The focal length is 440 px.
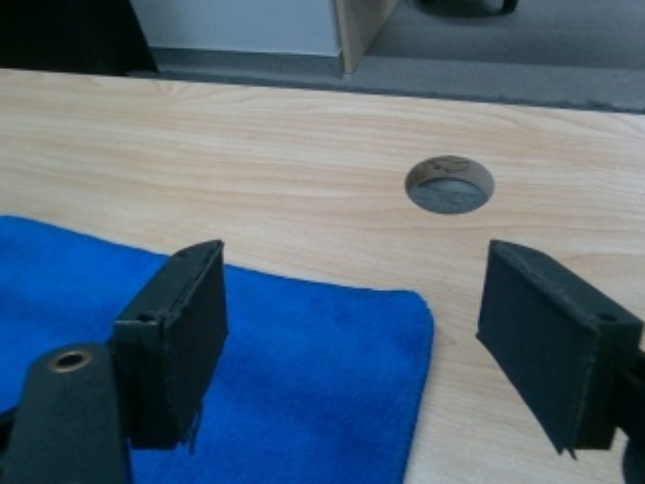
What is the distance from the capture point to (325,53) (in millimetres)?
1466

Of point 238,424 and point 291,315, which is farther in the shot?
point 291,315

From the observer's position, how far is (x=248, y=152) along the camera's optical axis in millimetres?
304

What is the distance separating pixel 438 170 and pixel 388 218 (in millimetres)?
52

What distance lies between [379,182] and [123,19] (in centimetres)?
142.3

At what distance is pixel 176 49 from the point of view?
1685 mm

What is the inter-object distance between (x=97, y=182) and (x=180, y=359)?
27.9 centimetres

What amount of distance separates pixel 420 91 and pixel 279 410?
1.339 metres

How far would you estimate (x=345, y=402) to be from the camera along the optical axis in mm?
174

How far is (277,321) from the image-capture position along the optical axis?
0.664 ft

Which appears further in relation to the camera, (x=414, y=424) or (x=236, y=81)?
(x=236, y=81)

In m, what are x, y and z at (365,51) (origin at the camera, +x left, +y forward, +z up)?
(-0.156, 1.579, 0.688)

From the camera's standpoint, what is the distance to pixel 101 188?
303 millimetres

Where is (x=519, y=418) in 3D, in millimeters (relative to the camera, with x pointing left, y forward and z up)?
(-75, 168, -68)

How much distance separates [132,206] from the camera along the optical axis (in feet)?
0.933

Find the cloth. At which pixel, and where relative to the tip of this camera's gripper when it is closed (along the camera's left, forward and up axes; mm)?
(295, 353), offset (19, 76, -40)

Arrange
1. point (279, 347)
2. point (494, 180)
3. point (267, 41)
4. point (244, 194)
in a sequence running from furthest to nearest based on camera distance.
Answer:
1. point (267, 41)
2. point (244, 194)
3. point (494, 180)
4. point (279, 347)

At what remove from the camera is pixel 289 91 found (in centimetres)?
34.8
